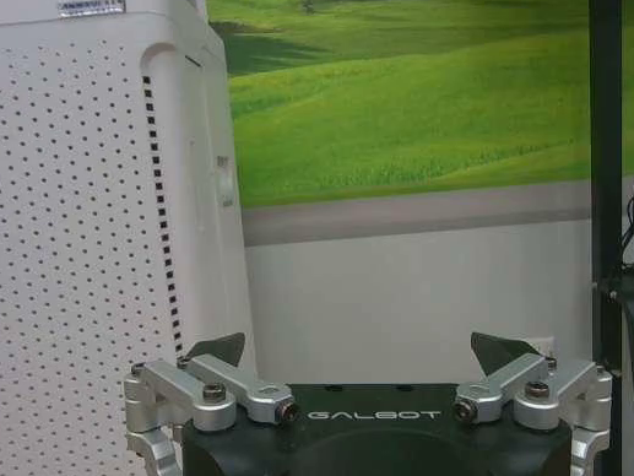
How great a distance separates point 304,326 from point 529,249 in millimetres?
523

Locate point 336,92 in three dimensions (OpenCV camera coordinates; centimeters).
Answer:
(4.1, -30.5, 100.9)

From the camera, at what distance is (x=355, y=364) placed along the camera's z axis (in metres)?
1.102

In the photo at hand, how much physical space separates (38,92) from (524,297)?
37.97 inches

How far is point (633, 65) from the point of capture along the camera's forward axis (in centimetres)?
95.3

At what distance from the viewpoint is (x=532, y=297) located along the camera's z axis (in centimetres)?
104.6

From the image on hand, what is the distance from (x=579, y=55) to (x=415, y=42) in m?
0.337

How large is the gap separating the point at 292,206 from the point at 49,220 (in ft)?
1.899

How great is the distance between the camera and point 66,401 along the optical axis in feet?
1.836

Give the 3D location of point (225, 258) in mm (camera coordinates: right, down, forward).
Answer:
(-128, 28, 678)

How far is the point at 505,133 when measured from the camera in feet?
3.264

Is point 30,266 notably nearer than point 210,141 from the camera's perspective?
Yes

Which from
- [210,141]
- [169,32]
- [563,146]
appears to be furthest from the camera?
[563,146]

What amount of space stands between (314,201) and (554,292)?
56.4 centimetres

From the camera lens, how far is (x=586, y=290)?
3.393ft

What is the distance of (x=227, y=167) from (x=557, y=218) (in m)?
0.714

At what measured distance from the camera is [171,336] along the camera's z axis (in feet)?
1.778

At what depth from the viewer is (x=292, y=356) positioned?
1.111 metres

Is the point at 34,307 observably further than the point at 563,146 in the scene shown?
No

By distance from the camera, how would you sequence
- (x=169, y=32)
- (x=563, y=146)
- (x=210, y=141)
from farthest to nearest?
1. (x=563, y=146)
2. (x=210, y=141)
3. (x=169, y=32)

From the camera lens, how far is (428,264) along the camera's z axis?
1052mm

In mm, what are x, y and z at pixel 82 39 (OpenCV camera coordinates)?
(-241, -204, 499)

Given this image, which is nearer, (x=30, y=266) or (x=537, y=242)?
(x=30, y=266)
